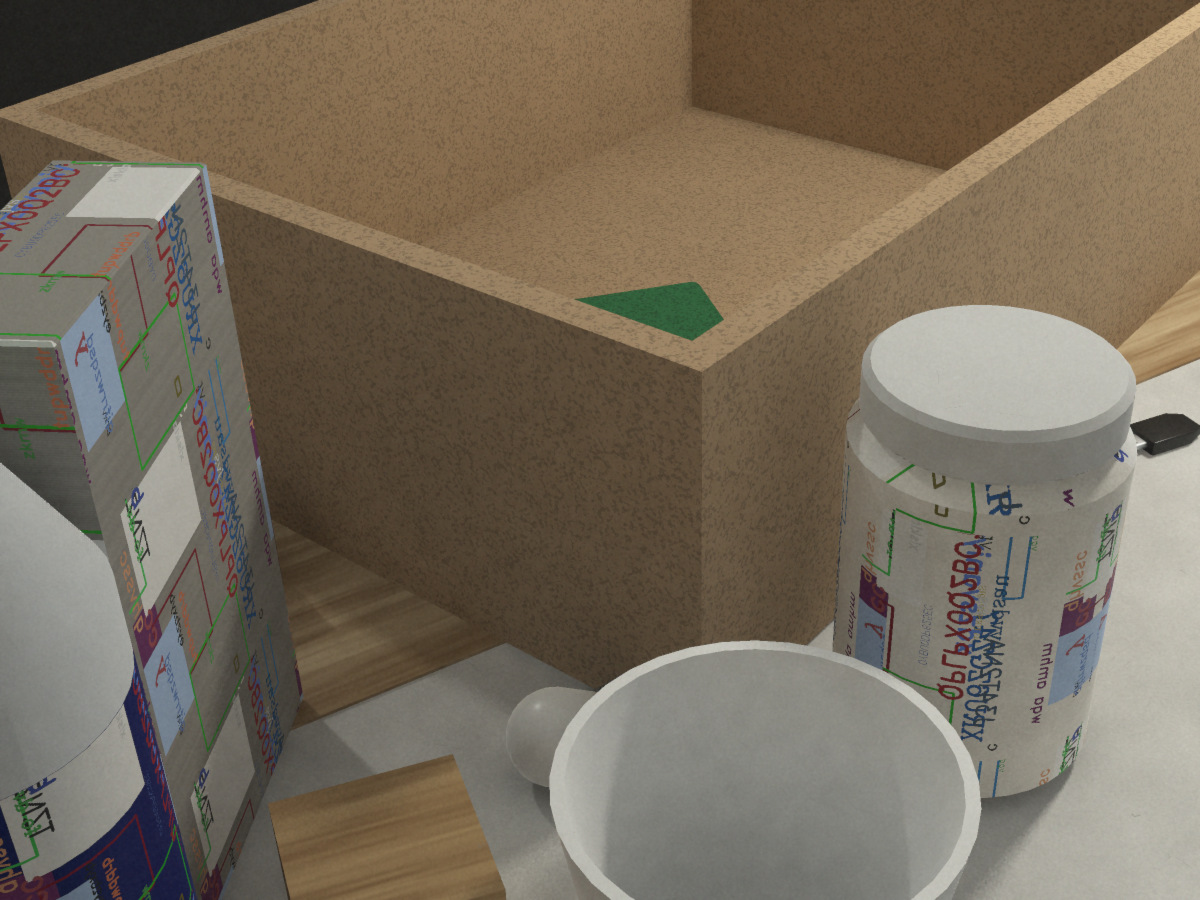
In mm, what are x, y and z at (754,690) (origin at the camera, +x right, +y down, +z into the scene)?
(35, 55, 354)

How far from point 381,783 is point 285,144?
1.103 ft

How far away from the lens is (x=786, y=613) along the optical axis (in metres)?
0.45

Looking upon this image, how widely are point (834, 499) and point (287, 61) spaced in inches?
11.83

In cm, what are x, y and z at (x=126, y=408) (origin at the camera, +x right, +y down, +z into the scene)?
(-9.9, -0.9, 32.4)

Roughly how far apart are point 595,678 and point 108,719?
189 mm

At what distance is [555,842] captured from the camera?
16.01 inches

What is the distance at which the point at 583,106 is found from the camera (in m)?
0.77

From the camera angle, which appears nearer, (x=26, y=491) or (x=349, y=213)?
(x=26, y=491)

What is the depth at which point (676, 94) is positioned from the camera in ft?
2.70

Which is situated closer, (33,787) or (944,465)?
(33,787)

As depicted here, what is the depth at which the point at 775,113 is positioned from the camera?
80.5 centimetres

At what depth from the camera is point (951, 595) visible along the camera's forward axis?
37.3 centimetres

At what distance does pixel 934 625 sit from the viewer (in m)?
0.38

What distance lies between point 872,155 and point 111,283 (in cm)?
52.7

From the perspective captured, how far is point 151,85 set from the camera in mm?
566

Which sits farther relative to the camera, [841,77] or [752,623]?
[841,77]
